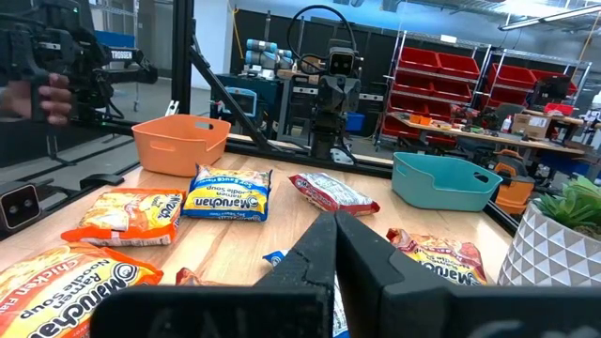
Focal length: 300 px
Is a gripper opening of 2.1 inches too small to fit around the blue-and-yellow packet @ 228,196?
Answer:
Yes.
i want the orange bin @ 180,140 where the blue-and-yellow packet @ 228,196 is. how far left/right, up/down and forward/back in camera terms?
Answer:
4.2 inches right, 3.6 inches down and 3.5 inches back.
